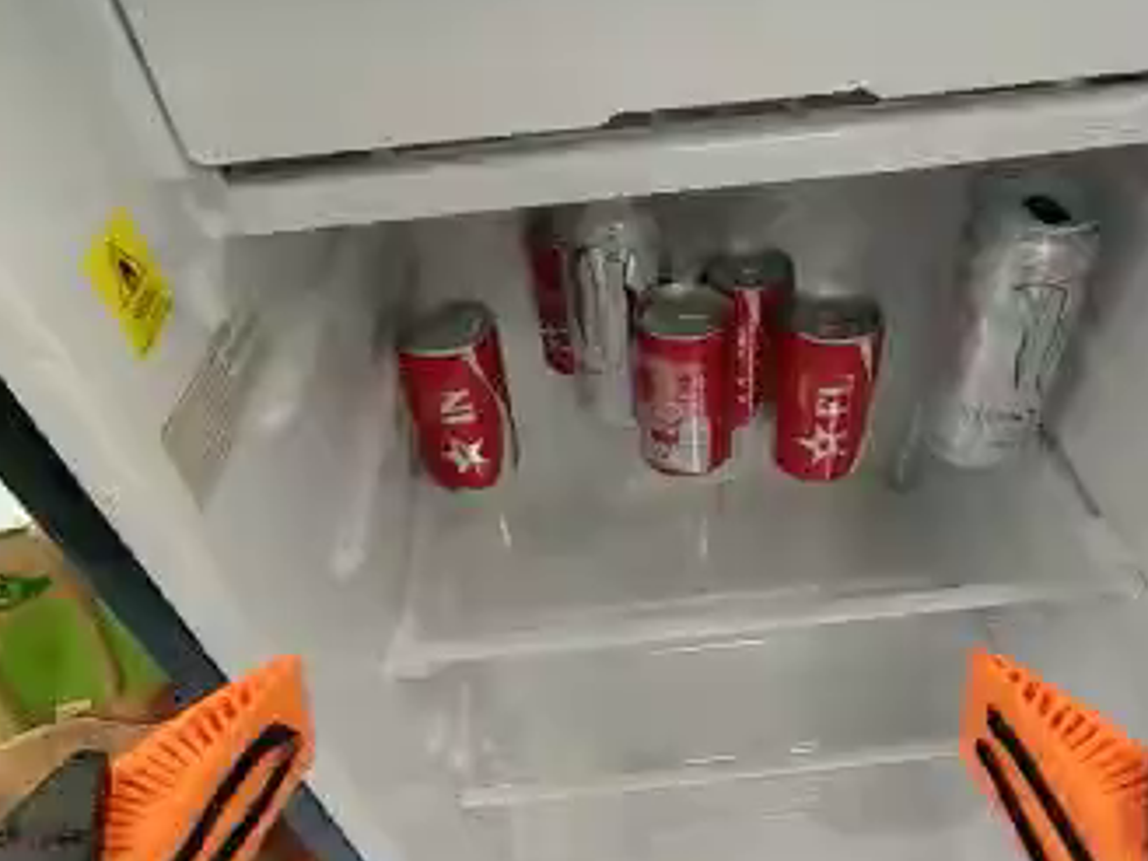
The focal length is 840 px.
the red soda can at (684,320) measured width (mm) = 51
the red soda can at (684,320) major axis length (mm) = 110
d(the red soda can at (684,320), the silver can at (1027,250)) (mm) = 171
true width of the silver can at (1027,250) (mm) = 57
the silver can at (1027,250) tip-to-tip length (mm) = 154
